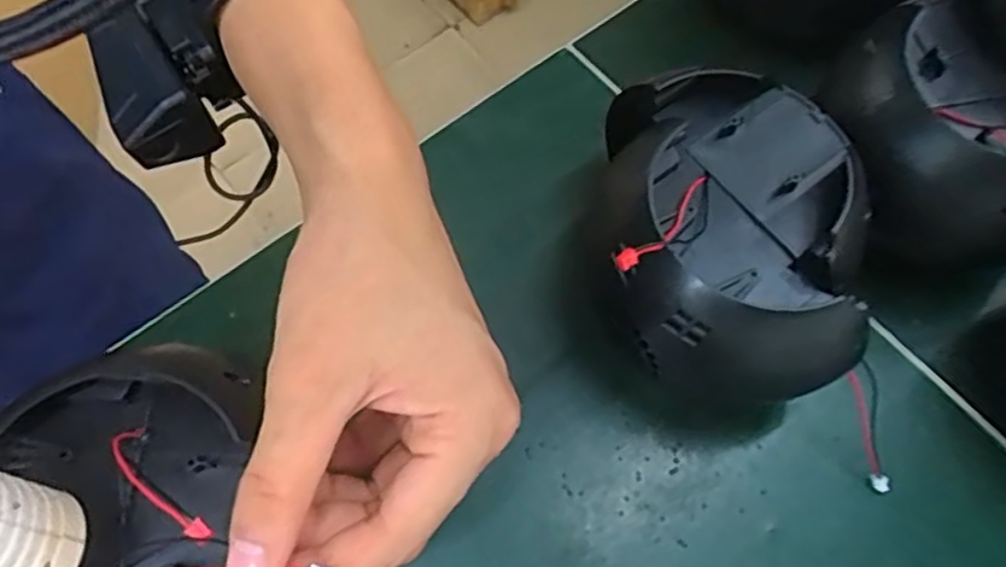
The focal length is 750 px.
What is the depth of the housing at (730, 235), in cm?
33.2
